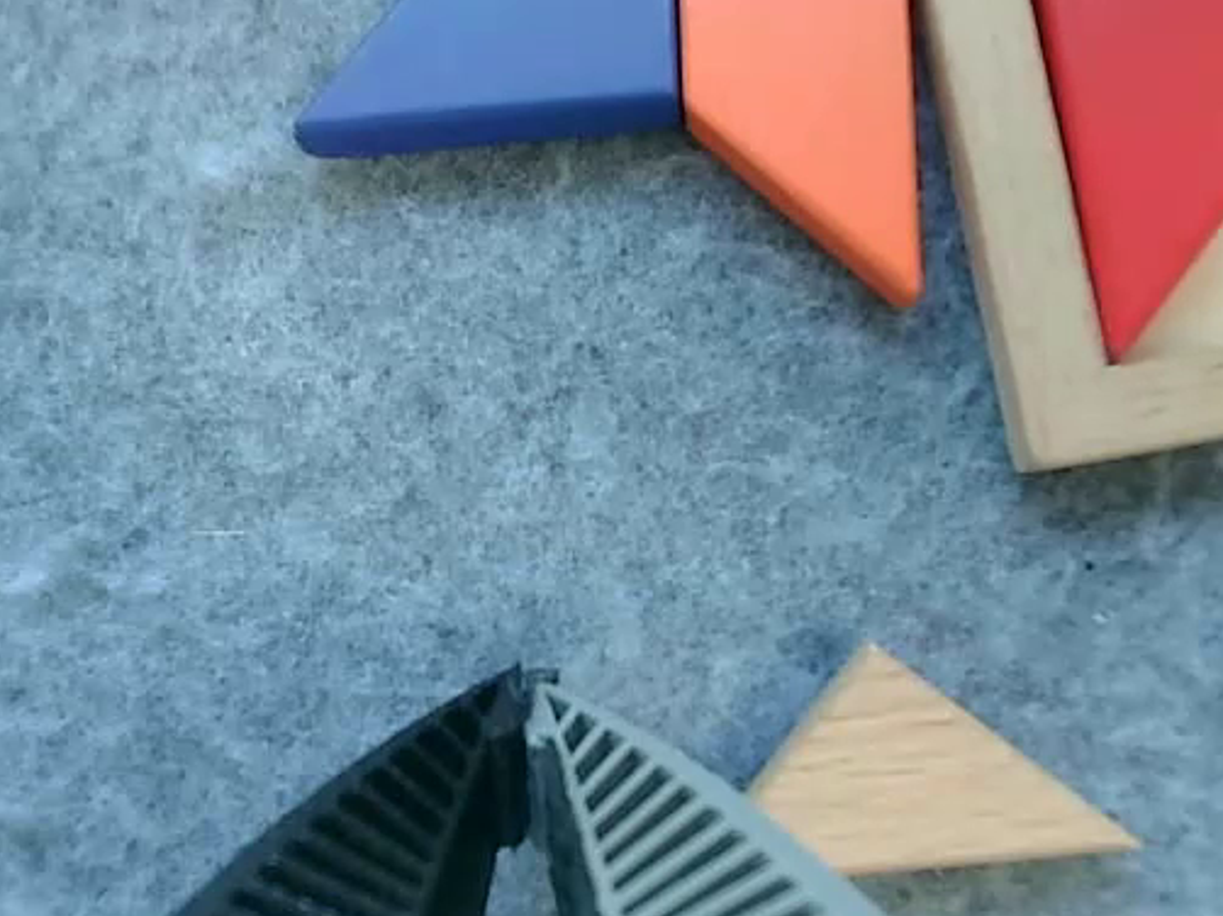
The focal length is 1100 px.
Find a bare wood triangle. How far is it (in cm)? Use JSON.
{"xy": [917, 773], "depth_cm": 11.5}
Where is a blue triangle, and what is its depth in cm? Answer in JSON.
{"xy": [515, 66], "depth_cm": 12.5}
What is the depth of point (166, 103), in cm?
13.8
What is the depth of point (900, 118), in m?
0.12
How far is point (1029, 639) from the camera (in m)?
0.12
